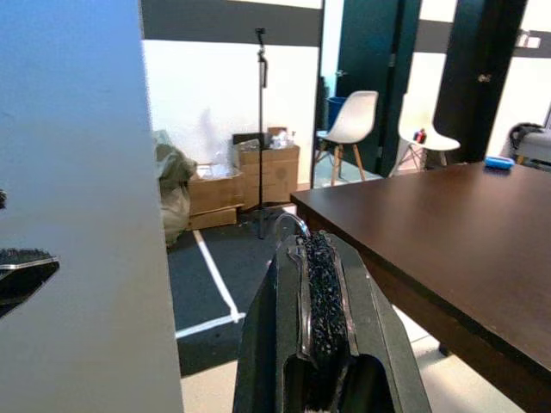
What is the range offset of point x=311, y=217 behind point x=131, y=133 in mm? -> 294mm behind.
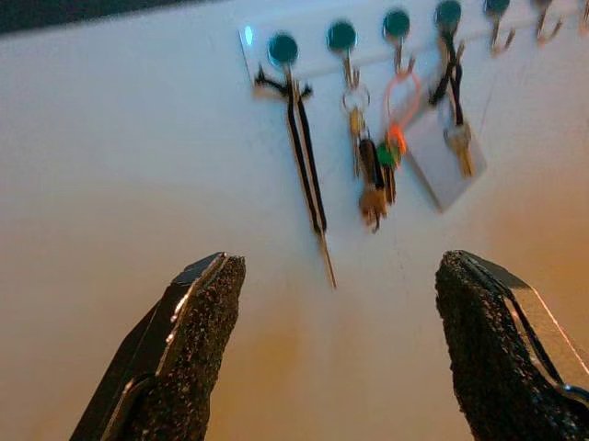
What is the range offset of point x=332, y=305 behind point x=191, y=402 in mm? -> 233mm behind.
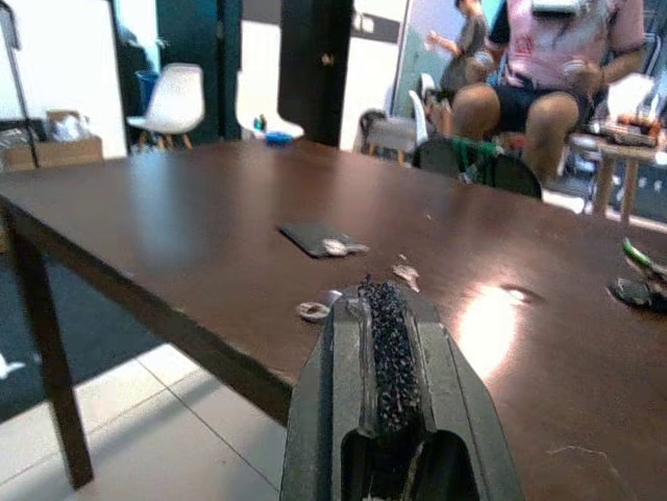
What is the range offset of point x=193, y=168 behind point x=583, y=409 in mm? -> 508mm behind.
